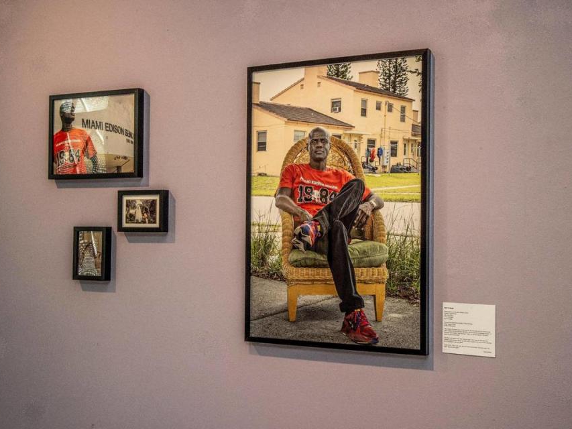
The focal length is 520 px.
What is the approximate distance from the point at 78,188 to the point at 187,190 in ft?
1.63

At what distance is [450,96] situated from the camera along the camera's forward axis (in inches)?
66.1

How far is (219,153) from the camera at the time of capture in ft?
6.35

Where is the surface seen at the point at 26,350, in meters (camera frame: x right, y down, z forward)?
(-1.09, 0.57, 2.18)

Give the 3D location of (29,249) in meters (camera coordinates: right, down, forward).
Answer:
(-1.08, 0.15, 2.18)

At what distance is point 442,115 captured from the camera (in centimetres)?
169

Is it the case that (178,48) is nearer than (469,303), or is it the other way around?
(469,303)

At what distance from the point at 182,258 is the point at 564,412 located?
4.43 feet

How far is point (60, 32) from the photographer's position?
7.15ft

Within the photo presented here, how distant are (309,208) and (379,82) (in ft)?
1.56

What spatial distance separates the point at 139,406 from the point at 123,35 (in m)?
1.47

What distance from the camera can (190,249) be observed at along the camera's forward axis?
1.96 metres

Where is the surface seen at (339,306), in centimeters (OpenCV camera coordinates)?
(18, 30, 172)

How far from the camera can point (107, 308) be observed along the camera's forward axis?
2.07m

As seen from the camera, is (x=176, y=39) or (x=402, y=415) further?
(x=176, y=39)

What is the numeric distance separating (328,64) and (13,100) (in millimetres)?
1394

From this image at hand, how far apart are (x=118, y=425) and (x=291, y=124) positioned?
4.41 ft

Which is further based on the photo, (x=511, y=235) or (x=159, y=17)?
(x=159, y=17)

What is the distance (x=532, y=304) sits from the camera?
158 centimetres

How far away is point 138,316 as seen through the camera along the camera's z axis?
2.02 m

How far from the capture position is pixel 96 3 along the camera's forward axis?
2.13 m
